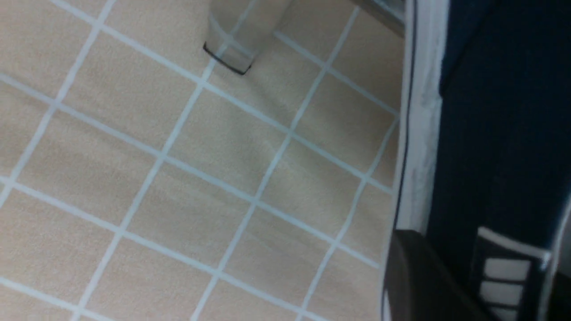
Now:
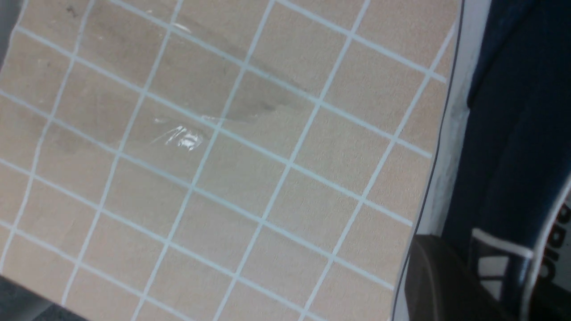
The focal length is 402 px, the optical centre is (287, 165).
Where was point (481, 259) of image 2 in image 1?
on the gripper
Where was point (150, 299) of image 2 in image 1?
out of view
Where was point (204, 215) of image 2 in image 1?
out of view
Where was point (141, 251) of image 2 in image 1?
out of view
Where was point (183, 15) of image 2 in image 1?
out of view
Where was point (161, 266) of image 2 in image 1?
out of view
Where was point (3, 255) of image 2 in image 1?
out of view
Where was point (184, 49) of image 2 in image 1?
out of view
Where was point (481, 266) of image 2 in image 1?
on the gripper
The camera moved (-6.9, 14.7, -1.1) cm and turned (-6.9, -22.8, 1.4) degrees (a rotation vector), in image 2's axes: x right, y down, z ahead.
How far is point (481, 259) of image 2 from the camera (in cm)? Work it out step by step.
Match in image 1: it moves with the camera, so can't triangulate
Estimated depth ≈ 10.0 cm
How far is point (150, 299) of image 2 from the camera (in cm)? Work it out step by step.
Match in image 1: out of view, so can't triangulate
Estimated depth ≈ 26.9 cm
